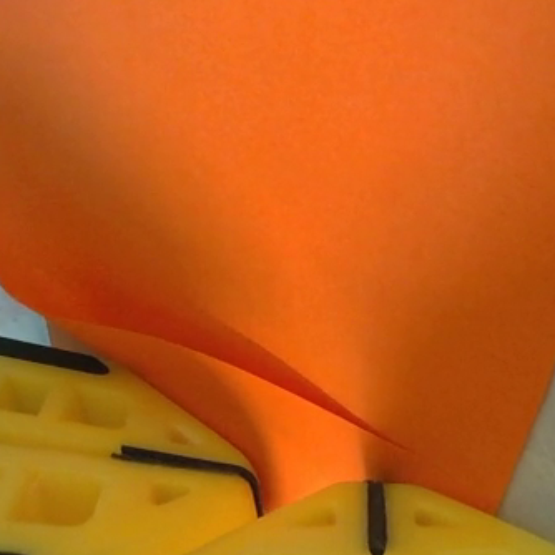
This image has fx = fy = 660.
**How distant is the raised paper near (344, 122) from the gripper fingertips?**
About 5.6 centimetres.

